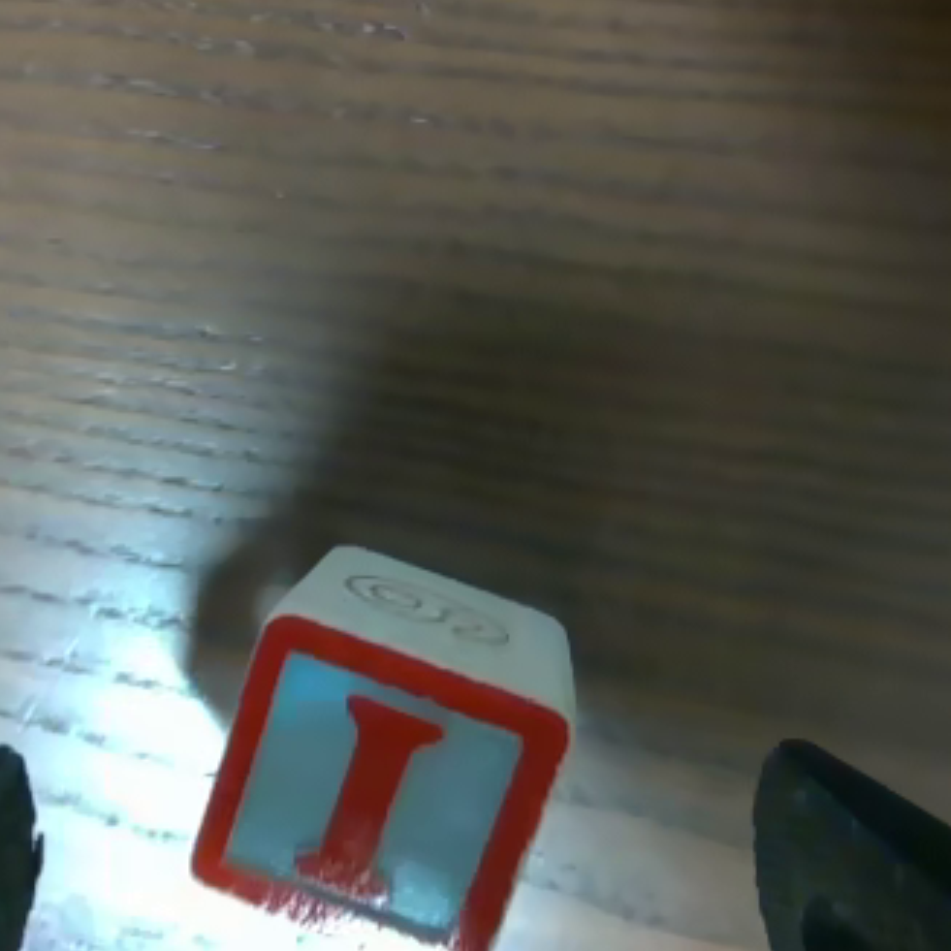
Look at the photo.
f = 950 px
Please check if the block at column 399, row 737's width goes beyond 5.4cm. Answer yes or no. No.
What's the depth to the block at column 399, row 737? Around 8.5cm.
